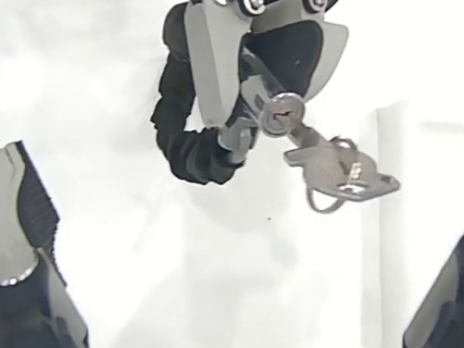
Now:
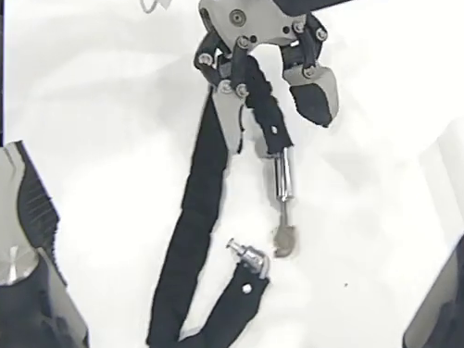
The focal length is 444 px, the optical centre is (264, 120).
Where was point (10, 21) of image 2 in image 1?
out of view
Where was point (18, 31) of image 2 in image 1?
out of view
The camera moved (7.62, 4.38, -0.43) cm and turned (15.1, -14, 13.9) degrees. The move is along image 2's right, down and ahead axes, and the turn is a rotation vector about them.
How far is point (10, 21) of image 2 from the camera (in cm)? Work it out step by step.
Match in image 1: out of view, so can't triangulate
Depth ~ 52.9 cm
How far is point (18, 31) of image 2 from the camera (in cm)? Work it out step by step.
Match in image 1: out of view, so can't triangulate
Depth ~ 52.2 cm
